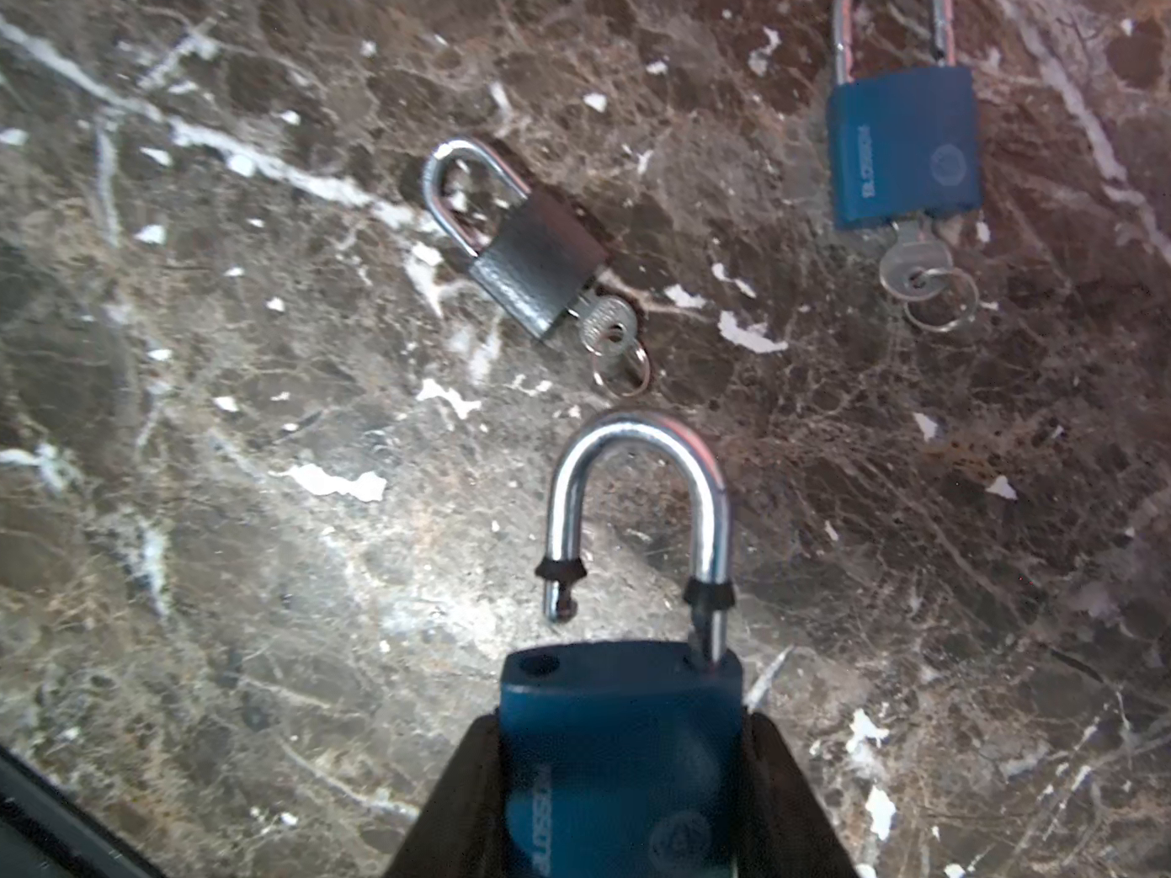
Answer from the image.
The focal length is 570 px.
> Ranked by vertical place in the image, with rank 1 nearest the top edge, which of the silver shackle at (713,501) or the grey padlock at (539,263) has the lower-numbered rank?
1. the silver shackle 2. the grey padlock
2. the grey padlock
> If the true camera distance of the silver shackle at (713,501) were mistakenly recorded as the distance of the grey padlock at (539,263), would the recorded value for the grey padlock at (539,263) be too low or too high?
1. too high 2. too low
2. too low
